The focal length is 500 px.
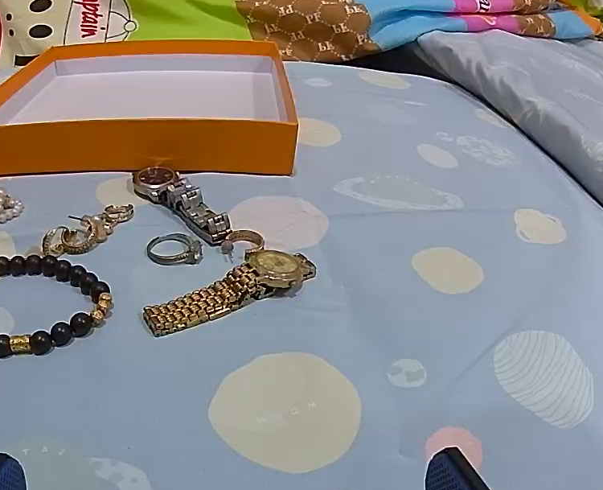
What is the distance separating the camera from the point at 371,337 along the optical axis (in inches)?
7.36

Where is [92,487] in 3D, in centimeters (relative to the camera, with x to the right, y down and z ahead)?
(-6.0, 7.0, 12.3)

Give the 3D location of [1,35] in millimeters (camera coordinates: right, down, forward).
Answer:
(-342, -269, 483)

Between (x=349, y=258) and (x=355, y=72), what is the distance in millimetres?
320

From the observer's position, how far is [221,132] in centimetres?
26.5

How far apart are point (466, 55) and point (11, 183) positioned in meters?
0.445

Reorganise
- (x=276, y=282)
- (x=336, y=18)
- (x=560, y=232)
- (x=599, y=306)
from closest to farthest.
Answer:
(x=276, y=282), (x=599, y=306), (x=560, y=232), (x=336, y=18)

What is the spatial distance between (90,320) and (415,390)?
0.121 m

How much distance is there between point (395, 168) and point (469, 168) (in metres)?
0.058

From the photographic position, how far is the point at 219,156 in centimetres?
27.3

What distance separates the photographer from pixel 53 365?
6.17 inches

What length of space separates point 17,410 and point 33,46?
0.496m

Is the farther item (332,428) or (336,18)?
(336,18)

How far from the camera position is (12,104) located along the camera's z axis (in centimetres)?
32.8

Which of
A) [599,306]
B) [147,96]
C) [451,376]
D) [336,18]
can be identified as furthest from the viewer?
[336,18]

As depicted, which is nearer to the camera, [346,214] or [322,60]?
[346,214]

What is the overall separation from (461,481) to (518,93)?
40.3cm

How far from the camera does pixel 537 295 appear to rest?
22.3 centimetres

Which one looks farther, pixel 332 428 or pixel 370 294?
pixel 370 294

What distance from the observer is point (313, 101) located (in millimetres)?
392

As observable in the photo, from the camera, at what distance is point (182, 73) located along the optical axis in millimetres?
426

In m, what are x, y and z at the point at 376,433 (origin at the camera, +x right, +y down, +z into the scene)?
(0.026, 0.060, 0.152)

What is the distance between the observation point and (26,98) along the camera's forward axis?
354mm
